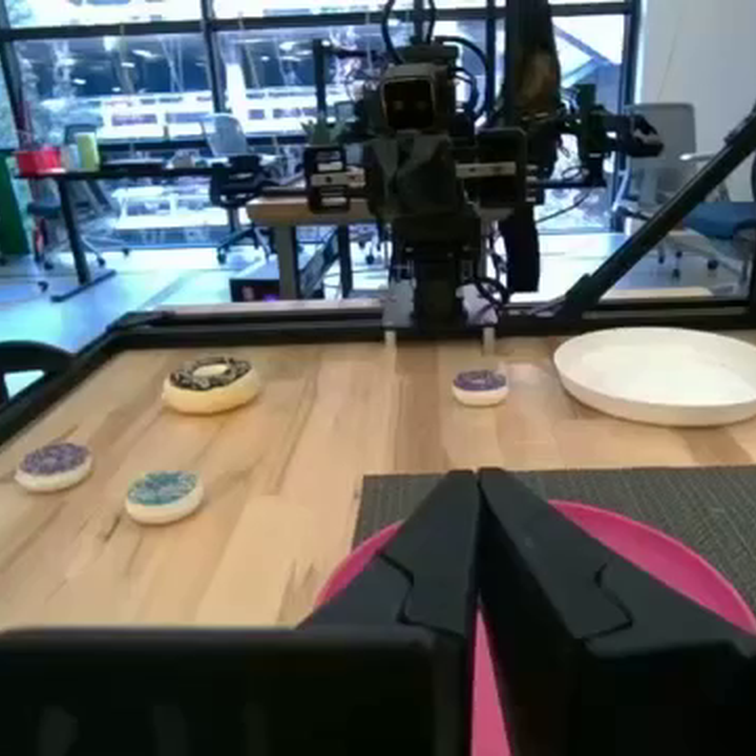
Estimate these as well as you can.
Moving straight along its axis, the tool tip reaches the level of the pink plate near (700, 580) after 17.4 cm.
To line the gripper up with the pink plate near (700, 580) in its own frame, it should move 12.3 cm to the right and 14.1 cm down.
